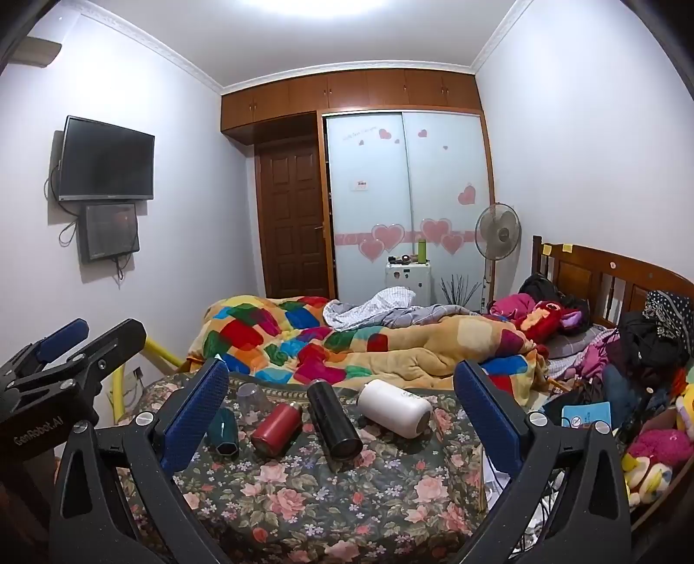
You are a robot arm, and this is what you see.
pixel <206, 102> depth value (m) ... 1.88
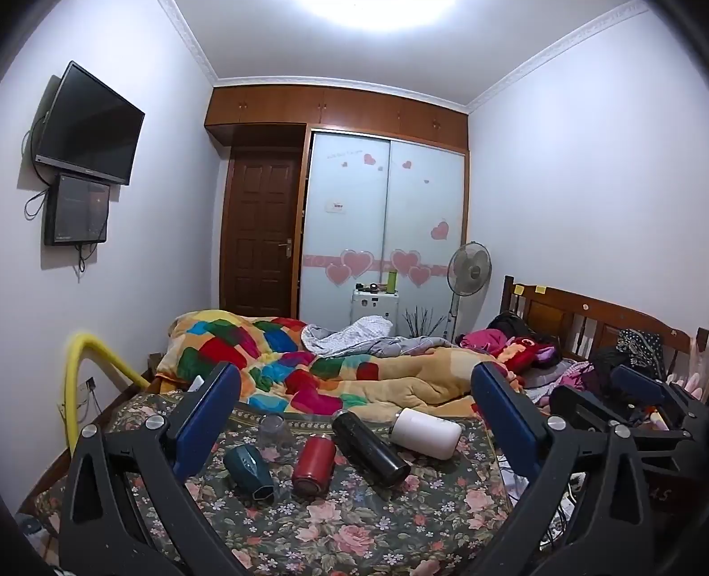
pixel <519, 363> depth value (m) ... 1.07
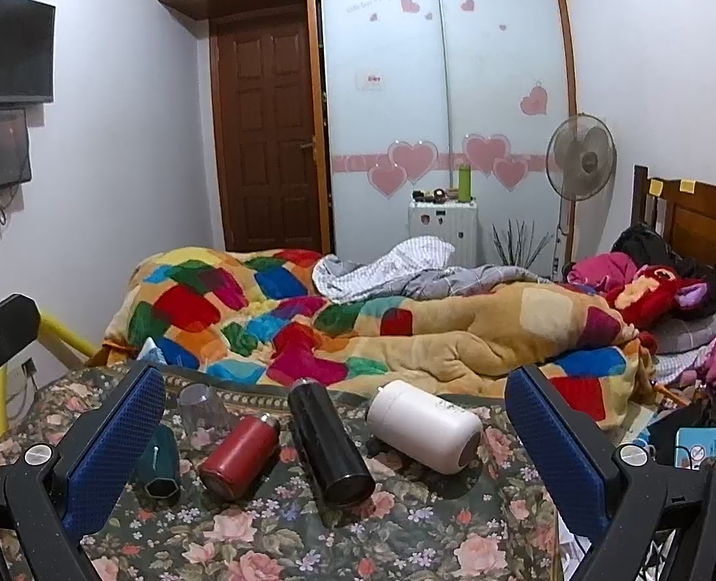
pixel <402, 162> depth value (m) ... 2.28
